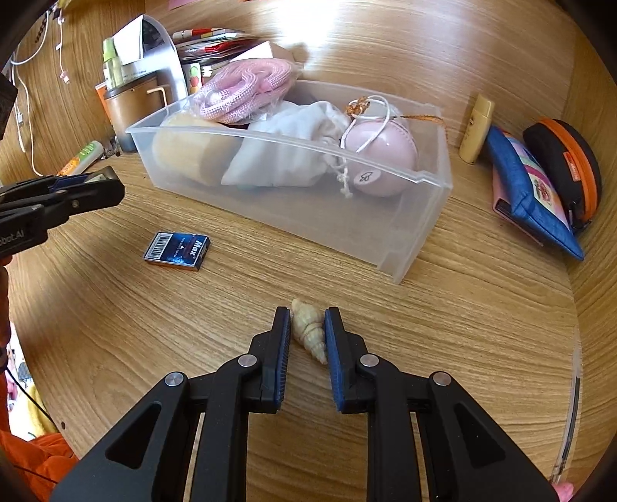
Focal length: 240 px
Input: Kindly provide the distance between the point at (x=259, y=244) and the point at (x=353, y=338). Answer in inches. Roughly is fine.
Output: 4 inches
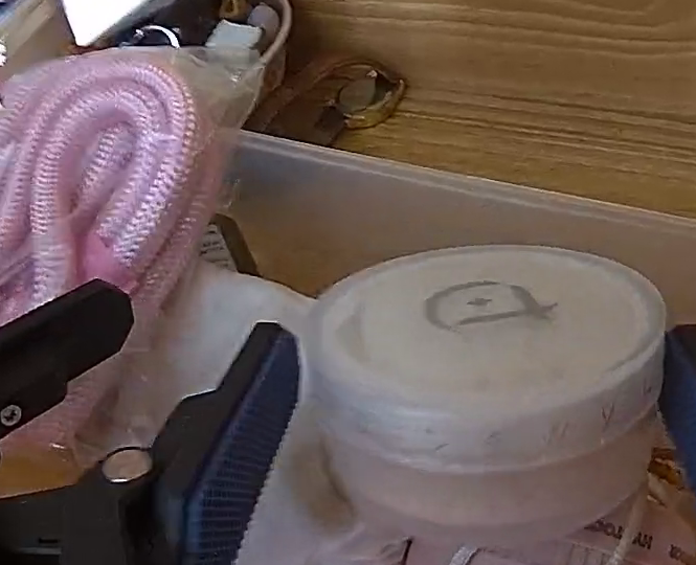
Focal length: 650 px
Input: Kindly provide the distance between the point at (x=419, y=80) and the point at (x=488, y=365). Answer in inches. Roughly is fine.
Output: 8 inches
